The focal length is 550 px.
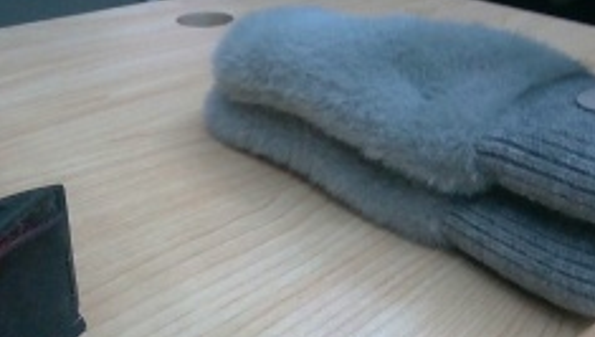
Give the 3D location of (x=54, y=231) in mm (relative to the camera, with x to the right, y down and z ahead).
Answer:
(-34, 9, 76)

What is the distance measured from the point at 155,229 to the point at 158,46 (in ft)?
0.78

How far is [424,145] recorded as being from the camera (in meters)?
0.20

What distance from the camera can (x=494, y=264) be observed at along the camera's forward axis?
0.19 meters

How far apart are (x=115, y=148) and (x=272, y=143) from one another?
0.08 metres

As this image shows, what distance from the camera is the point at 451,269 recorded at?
0.656ft

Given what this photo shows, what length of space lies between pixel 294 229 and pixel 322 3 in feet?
1.19

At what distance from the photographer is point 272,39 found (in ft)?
0.80

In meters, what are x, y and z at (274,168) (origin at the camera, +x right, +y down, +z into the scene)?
(-0.011, 0.000, 0.262)

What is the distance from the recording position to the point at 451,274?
0.20 metres

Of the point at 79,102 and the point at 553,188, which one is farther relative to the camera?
the point at 79,102

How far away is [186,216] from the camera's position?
22.5 centimetres

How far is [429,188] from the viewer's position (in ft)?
0.68

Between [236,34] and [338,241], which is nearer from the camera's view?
[338,241]

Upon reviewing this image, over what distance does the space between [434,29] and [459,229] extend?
0.285 feet

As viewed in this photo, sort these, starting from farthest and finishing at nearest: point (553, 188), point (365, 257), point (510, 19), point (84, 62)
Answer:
point (510, 19)
point (84, 62)
point (365, 257)
point (553, 188)

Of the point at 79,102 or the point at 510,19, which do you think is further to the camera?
the point at 510,19

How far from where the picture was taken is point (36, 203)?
0.237 ft

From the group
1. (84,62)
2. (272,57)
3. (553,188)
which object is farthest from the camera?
(84,62)

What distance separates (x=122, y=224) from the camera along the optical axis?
219 mm

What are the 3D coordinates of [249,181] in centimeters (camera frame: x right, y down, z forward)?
(-2.2, 0.6, 25.2)

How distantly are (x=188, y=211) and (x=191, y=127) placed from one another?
0.08 m

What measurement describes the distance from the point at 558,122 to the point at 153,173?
6.71 inches
